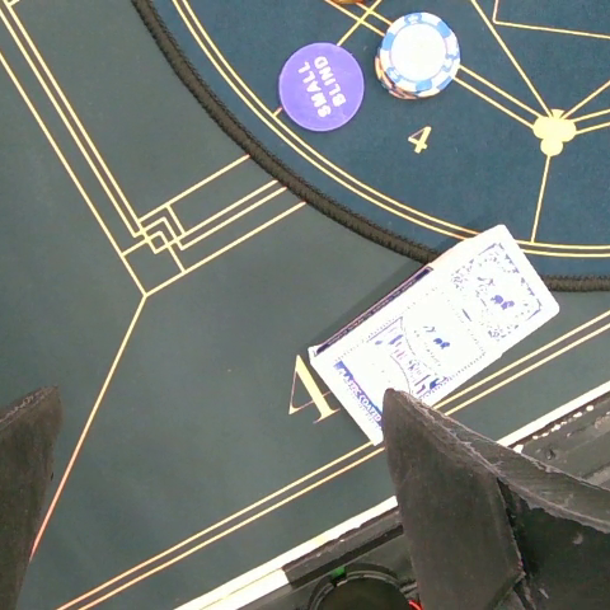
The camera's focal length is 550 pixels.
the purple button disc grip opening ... 1.8 inches
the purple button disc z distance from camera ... 11.9 inches
